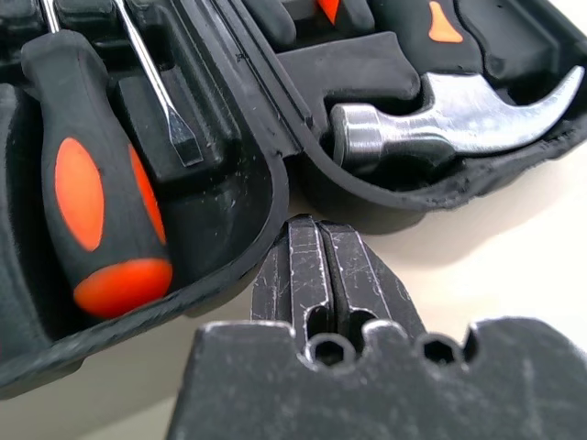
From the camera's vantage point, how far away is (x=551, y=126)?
142 millimetres

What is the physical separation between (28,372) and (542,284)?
0.524 ft

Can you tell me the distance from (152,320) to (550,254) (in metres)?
0.14

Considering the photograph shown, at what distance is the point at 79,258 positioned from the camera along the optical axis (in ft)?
0.30

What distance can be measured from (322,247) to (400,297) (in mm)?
22

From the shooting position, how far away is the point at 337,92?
0.13 m

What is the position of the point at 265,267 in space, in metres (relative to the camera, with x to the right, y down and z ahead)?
(-0.005, 0.010, 0.077)

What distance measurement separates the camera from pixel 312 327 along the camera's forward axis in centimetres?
6.3

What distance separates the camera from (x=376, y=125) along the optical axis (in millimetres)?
122

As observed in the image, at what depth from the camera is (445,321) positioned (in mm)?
120

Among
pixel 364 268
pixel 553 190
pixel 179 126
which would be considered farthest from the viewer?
pixel 553 190

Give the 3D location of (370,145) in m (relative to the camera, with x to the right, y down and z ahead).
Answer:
(0.027, -0.024, 0.119)

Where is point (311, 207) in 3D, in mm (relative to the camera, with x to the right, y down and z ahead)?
(8, -4, 128)

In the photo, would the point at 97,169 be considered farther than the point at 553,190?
No

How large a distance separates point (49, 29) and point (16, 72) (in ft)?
0.07

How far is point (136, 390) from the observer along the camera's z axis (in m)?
0.10

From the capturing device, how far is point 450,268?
0.425ft

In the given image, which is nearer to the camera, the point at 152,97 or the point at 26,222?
the point at 26,222

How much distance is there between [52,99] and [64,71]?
0.45 inches

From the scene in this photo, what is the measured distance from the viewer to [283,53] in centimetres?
13.5

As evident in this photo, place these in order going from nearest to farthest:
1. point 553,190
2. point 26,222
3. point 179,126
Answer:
point 26,222 → point 179,126 → point 553,190

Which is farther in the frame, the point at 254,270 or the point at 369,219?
the point at 369,219

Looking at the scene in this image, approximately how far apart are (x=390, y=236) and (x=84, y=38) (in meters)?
0.13
